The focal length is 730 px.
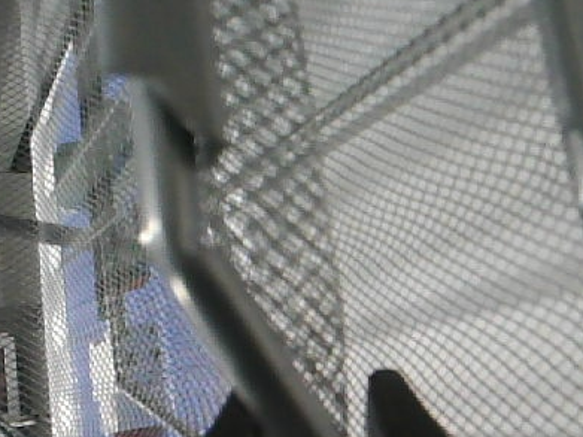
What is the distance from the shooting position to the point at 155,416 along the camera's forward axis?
24.1 centimetres

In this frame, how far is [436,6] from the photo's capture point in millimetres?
220

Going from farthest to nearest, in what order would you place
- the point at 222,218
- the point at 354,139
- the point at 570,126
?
the point at 354,139
the point at 222,218
the point at 570,126

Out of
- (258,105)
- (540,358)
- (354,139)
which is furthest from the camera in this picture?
(354,139)

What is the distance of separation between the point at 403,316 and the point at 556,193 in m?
0.077

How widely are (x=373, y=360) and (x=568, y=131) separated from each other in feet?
0.578

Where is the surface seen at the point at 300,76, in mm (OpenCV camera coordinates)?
(2, -36, 186)

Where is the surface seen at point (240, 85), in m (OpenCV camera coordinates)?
(-0.010, -0.027, 0.149)

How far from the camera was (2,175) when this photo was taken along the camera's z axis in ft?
0.985

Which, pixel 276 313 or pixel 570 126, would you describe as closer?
pixel 570 126

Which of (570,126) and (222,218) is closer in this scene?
(570,126)

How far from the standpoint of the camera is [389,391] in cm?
10.4

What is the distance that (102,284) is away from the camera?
10.93 inches

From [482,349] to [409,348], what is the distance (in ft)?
0.104

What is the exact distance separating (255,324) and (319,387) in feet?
0.234

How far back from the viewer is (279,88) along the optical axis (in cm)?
17.2

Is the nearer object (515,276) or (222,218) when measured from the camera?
(222,218)

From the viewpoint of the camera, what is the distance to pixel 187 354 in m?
0.239

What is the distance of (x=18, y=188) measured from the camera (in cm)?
30.2

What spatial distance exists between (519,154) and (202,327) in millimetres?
148

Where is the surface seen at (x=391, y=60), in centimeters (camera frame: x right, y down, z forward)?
(3.2, -5.1, 23.9)

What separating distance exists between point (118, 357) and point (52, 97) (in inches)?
4.44

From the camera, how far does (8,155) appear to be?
30.2cm
